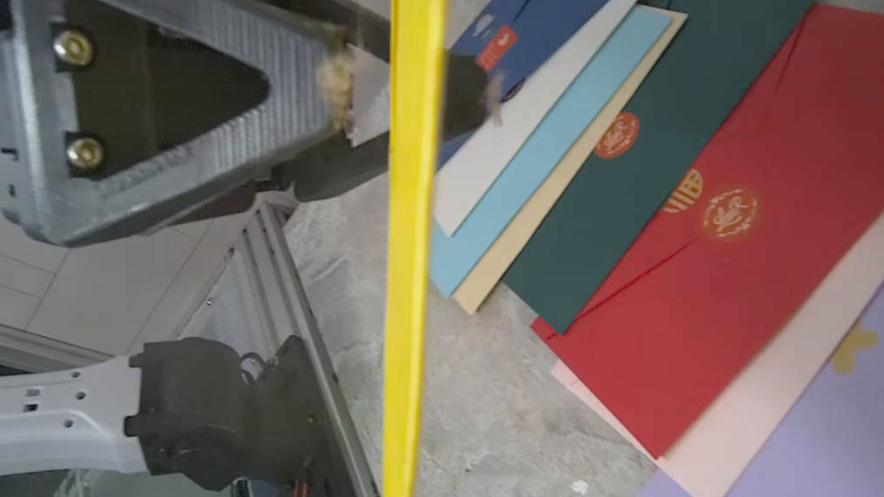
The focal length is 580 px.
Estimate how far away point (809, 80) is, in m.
0.303
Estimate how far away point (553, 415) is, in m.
0.349
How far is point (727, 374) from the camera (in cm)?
28.6
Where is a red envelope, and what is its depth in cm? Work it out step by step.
Pixel: (870, 85)
Opposite edges: (714, 137), (845, 252)
Size in the image = √((845 − 714)² + (252 − 137)²) = 174 px
Actual size ≈ 8.8 cm
Depth = focal length × actual size / size in the image = 580 × 8.8 / 174 = 29.3 cm
